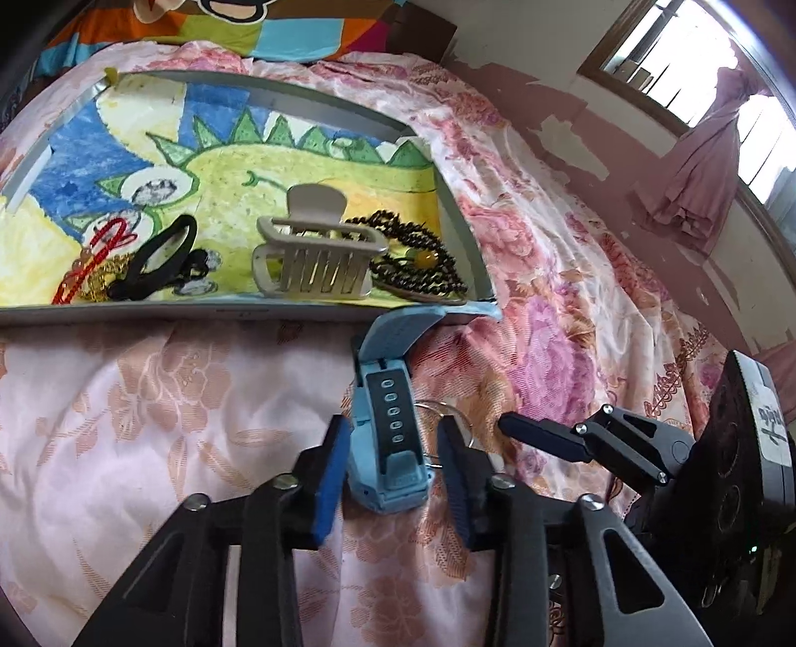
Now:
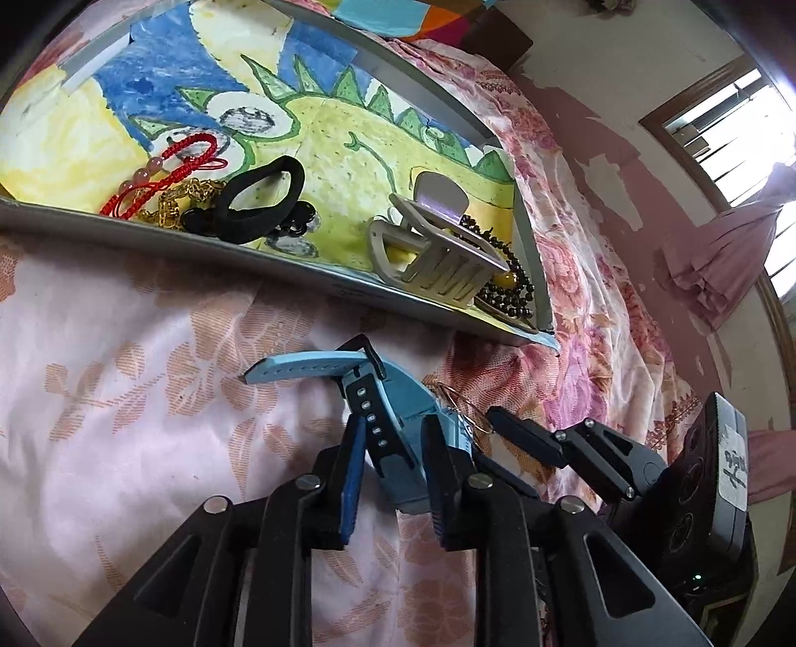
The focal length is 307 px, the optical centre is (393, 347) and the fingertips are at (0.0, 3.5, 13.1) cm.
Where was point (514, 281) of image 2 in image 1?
[435, 259]
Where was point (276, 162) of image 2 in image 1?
[176, 222]
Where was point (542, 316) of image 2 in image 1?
[479, 286]
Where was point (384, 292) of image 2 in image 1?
[265, 305]
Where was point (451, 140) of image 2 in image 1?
[360, 144]
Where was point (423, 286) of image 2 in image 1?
[303, 290]
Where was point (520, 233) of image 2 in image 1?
[447, 210]
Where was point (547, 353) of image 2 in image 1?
[497, 323]
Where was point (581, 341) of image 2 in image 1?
[549, 301]
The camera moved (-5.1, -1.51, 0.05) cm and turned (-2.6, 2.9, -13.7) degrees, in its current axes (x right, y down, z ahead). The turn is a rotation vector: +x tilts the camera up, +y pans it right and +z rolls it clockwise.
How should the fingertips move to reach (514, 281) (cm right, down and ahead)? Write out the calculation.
In image 1: (435, 259)
Lens distortion: too large to triangulate
Depth ≈ 19.6 cm
Right of the camera ≈ 8.4 cm
Down from the camera ≈ -4.5 cm
From the fingertips = (right, down, depth) - fingertips = (8.4, -4.5, 19.6) - (0.0, 3.5, 13.1) = (8.4, -8.0, 6.5) cm
Between the fingers? no
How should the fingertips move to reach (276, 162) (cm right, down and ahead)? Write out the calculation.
In image 1: (176, 222)
Lens distortion: too large to triangulate
Depth ≈ 11.8 cm
Right of the camera ≈ -5.5 cm
Down from the camera ≈ -8.7 cm
From the fingertips = (right, down, depth) - fingertips = (-5.5, -8.7, 11.8) - (0.0, 3.5, 13.1) = (-5.5, -12.2, -1.3) cm
Between the fingers? no
